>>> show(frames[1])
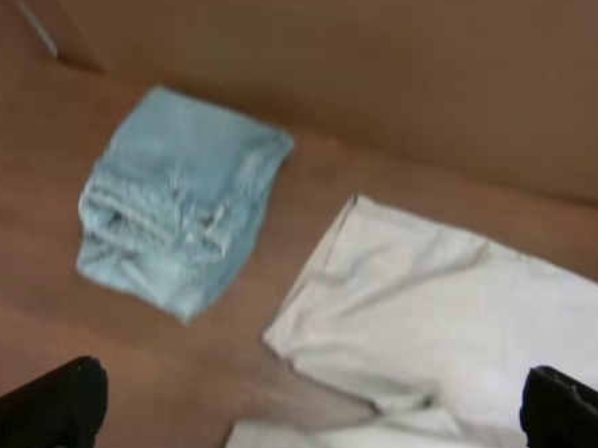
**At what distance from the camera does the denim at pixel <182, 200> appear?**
~58.0 centimeters

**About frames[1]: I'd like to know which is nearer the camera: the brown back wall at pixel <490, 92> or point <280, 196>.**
The brown back wall at pixel <490, 92>

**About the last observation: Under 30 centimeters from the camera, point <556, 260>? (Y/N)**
N

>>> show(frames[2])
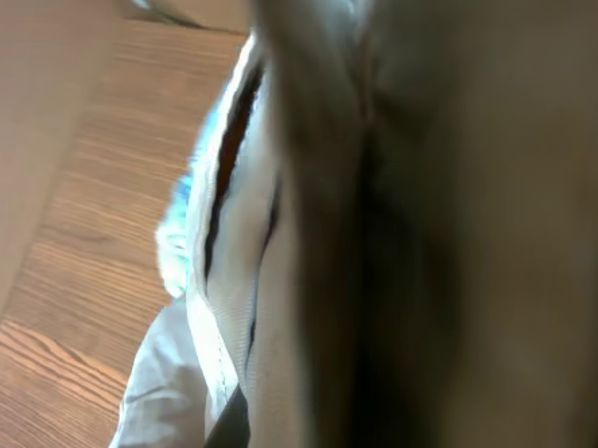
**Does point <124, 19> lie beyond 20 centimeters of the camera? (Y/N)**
Y

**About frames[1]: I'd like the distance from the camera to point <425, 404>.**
~52.2 centimeters

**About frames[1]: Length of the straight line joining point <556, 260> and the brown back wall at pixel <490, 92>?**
~27.8 centimeters

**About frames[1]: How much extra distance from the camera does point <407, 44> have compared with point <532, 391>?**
~37.6 centimeters

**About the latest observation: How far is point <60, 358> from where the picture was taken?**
~46.7 centimeters

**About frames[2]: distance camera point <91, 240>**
~48.7 centimeters

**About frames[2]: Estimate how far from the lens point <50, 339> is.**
~47.6 centimeters

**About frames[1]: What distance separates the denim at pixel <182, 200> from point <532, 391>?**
~53.4 centimeters

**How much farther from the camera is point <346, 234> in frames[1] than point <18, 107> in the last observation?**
14.7 centimeters

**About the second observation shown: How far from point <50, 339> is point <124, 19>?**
~38.3 centimeters

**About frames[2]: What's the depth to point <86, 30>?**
~50.4 centimeters

